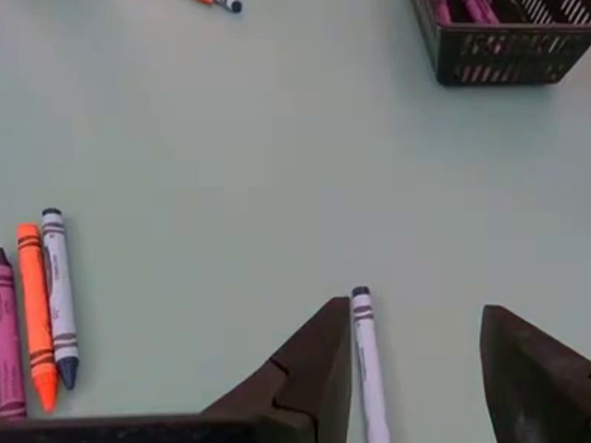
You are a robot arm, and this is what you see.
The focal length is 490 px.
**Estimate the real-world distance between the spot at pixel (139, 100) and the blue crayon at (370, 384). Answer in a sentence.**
The straight-line distance between the spot at pixel (139, 100) and the blue crayon at (370, 384) is 0.218 m.

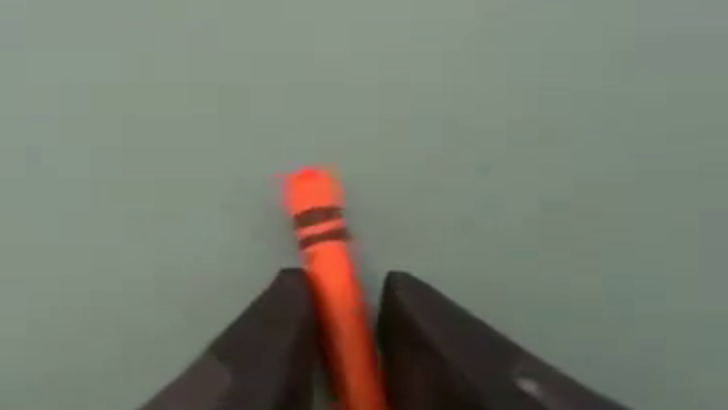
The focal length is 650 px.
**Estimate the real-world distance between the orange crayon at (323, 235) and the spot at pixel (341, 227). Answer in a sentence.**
The straight-line distance between the orange crayon at (323, 235) and the spot at pixel (341, 227) is 0.003 m.

